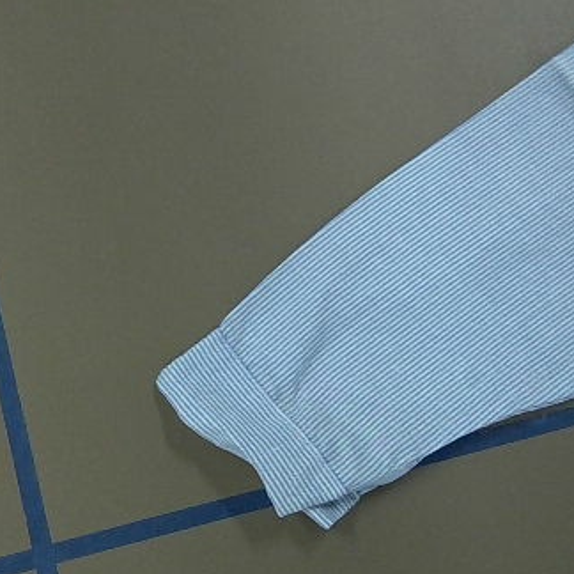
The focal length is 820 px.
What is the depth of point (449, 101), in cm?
46.0
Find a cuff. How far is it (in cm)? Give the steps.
Position in the image: (211, 388)
Edge pixels: (183, 355), (325, 525)
Size in the image = √((325 − 183)² + (525 − 355)²) = 222 px
Actual size ≈ 11.2 cm
Depth = focal length × actual size / size in the image = 820 × 11.2 / 222 = 41.4 cm
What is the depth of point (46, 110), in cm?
44.6
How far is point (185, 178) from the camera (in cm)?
44.5
